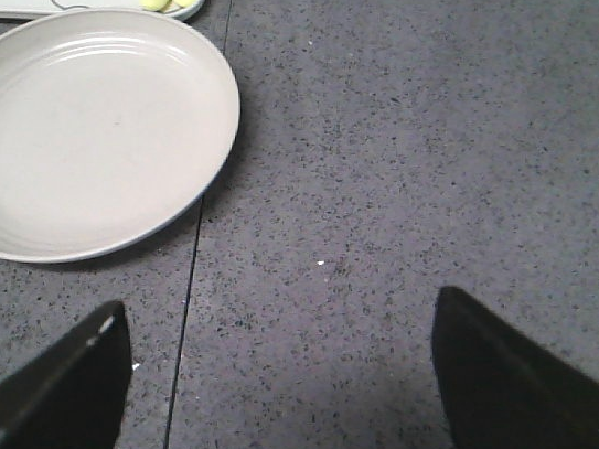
Q: In this image, is the plate at (83, 129) less than 10 centimetres from the tips of the fingers?
A: Nope
